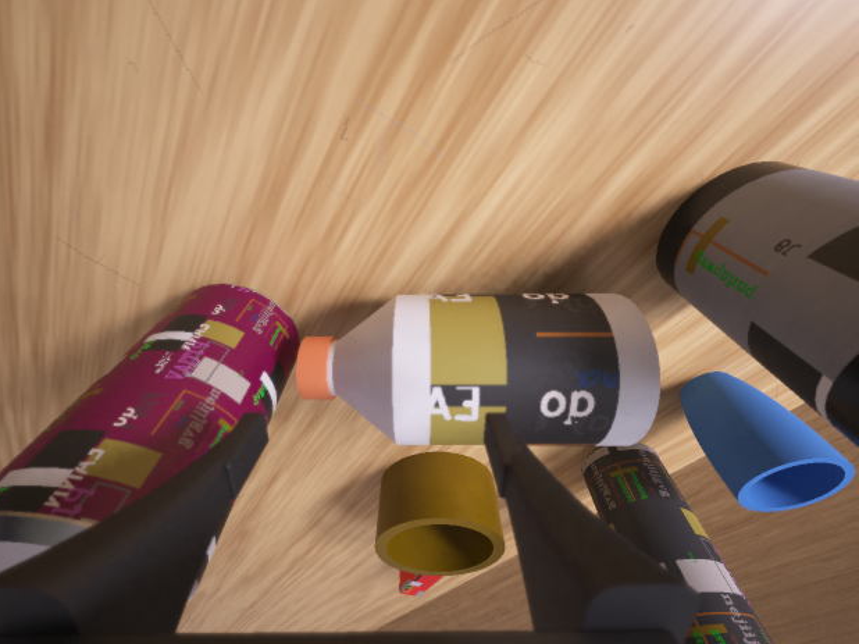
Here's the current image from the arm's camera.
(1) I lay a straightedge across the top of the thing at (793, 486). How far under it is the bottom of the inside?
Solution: roughly 6.0 cm
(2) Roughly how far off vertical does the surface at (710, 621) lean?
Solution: roughly 0 deg
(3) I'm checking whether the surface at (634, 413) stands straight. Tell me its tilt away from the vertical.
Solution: roughly 77 deg
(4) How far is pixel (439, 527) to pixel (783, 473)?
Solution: roughly 22.7 cm
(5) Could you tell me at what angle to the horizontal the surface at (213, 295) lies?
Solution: roughly 90 deg
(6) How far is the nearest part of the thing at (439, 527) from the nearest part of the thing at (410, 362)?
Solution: roughly 8.2 cm
